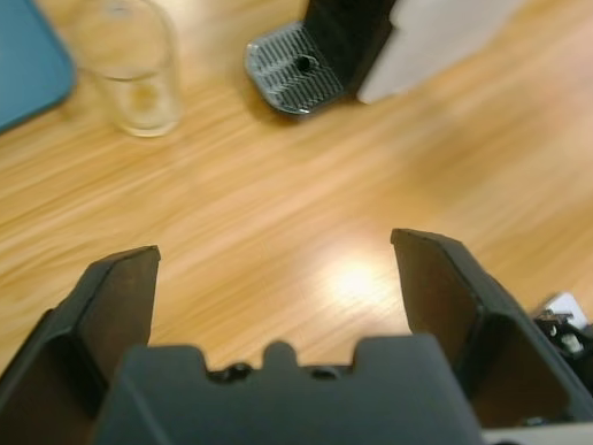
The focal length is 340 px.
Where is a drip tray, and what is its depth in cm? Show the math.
Pixel: (287, 67)
Endpoints: (267, 34), (315, 111)
Apparent size = sqrt((315 - 267)**2 + (111 - 34)**2) = 91 px
Actual size ~ 8.6 cm
Depth = focal length * actual size / apparent size = 340 * 8.6 / 91 = 32.1 cm
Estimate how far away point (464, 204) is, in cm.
35.5
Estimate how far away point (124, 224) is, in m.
0.30
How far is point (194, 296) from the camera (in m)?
0.30
